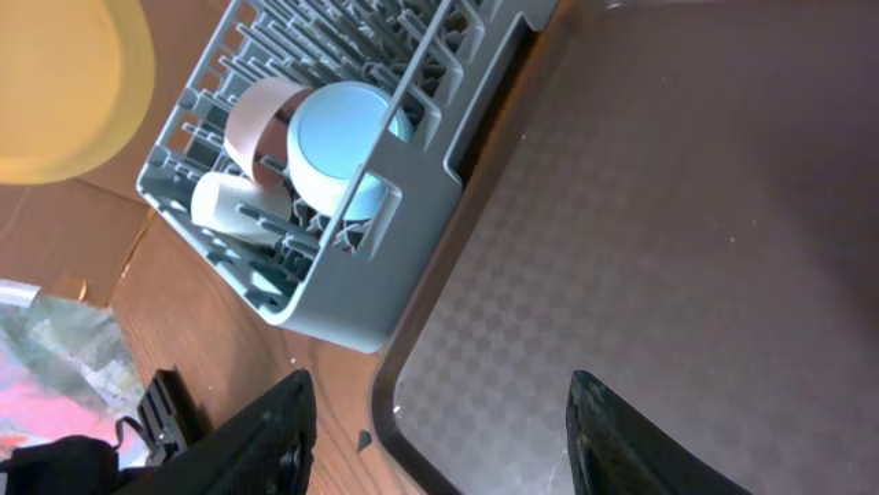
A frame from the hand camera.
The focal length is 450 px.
Along the tool's pointing axis, how far past the tip is the dark brown serving tray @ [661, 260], in cm? A rough figure will do.
Answer:
17 cm.
With 20 cm more along my pointing direction, would I still be short of the small white cup @ [224, 190]?
Answer:
Yes.
Give the horizontal offset in the image from the fingertips to the small white cup @ [224, 190]. Use cm. A rough figure will do.
Answer:
Left by 22 cm.
How far to the side of the end effector does the dark brown serving tray lie, in cm? A rough figure will do.
Answer:
Right by 14 cm.
